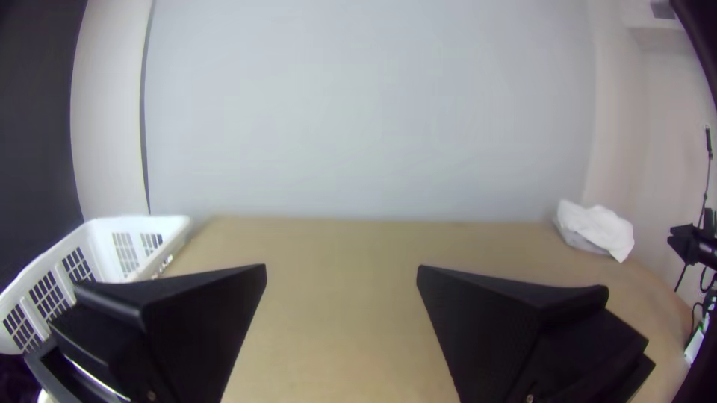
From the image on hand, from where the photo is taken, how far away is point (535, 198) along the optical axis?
31.60 inches

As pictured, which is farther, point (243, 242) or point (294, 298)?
point (243, 242)

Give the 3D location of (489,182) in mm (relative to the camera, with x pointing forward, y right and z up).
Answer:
(773, 509, 83)

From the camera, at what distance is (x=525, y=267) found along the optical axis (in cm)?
39.8

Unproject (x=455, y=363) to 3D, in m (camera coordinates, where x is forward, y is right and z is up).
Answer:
(0.072, 0.041, -0.055)

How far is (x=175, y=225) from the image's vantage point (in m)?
0.474

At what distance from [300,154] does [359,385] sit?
63.9 cm

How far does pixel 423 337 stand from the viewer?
262 millimetres

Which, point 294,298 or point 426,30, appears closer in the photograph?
point 294,298

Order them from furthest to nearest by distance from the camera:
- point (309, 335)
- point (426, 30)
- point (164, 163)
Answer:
point (164, 163) → point (426, 30) → point (309, 335)

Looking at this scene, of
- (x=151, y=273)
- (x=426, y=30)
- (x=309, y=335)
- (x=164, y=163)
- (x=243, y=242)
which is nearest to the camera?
(x=309, y=335)

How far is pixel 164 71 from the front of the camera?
0.633m

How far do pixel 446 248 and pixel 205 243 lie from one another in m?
0.464

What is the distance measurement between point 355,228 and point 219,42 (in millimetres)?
694

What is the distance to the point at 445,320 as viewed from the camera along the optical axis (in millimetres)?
82

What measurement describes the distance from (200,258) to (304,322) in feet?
0.753

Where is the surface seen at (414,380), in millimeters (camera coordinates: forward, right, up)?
(206, 73, -172)

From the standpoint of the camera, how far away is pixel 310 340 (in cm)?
25.6

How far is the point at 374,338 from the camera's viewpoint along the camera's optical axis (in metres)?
0.263

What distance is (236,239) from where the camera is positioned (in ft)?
1.515

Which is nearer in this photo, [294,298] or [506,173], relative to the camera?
[294,298]

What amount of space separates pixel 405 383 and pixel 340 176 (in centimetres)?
62.0

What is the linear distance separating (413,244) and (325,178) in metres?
0.369
